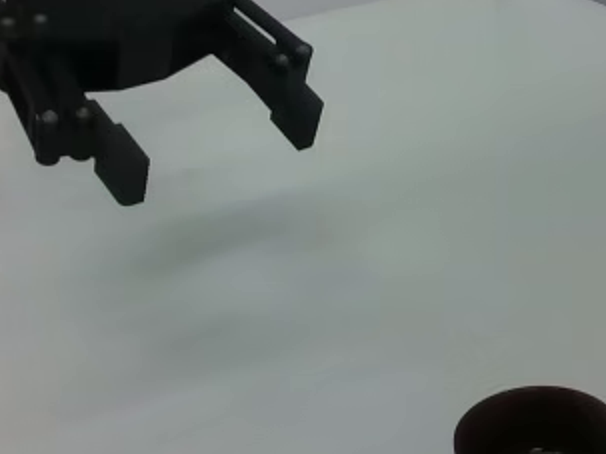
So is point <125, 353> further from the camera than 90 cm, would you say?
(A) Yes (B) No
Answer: B
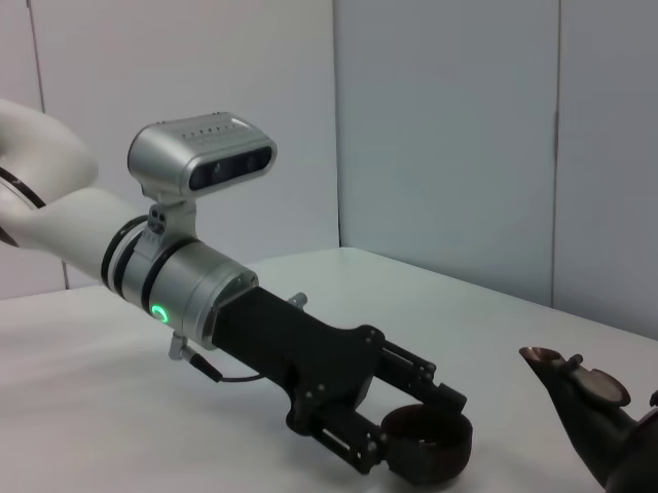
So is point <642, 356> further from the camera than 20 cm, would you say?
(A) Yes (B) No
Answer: A
